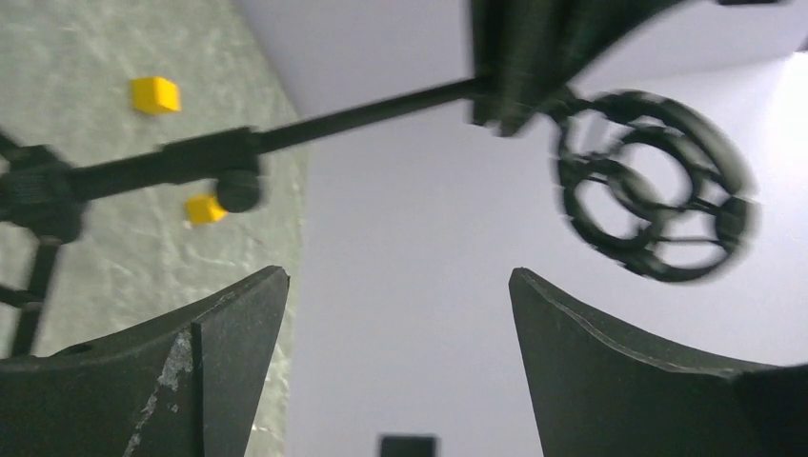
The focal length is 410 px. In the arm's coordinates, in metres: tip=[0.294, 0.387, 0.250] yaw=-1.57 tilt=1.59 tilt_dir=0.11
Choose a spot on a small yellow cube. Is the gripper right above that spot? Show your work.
Small yellow cube: pixel (155, 92)
Going straight down, the gripper lands: left of the picture
Offset right in the picture ≈ 0.007 m
Offset up in the picture ≈ 0.236 m
Picture right, in the arm's axes = (cos(yaw), sin(yaw)) = (cos(-1.57), sin(-1.57)) = (0.001, -1.000)
Picture up, in the arm's axes = (-sin(yaw), cos(yaw)) = (1.000, 0.001)
Move = offset right · picture right + offset up · picture up = 0.007 · (0.001, -1.000) + 0.236 · (1.000, 0.001) = (0.236, -0.007) m
New position = tip + move = (0.294, 0.387) + (0.236, -0.007) = (0.530, 0.380) m
Length of the move = √(0.236² + (-0.007)²) = 0.236 m
Lined up (within 0.02 m)? 0.236 ≥ 0.02, so no
